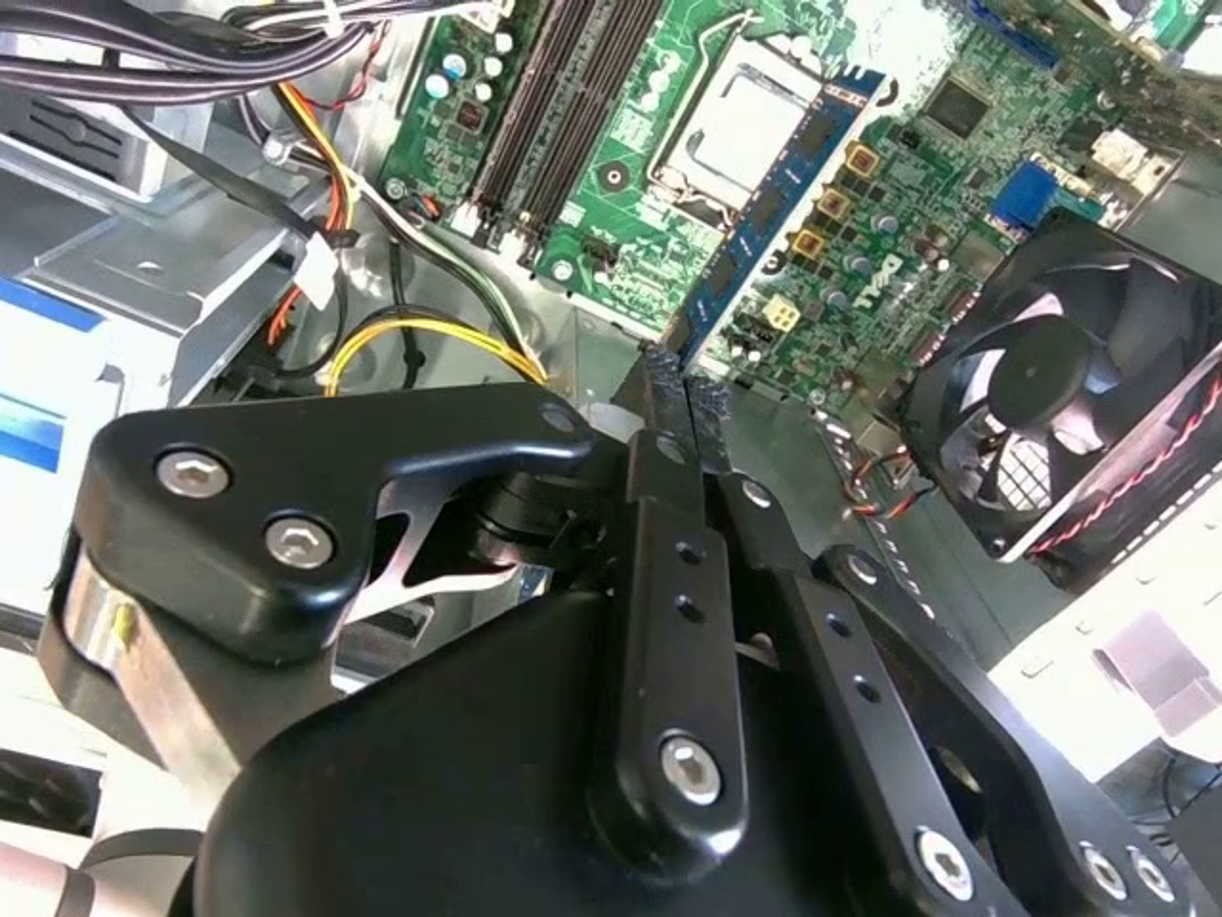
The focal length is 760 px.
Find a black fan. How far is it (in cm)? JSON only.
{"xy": [1066, 381], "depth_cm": 22.7}
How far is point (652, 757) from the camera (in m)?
0.063
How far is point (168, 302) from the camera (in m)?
0.177
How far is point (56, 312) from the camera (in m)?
0.159
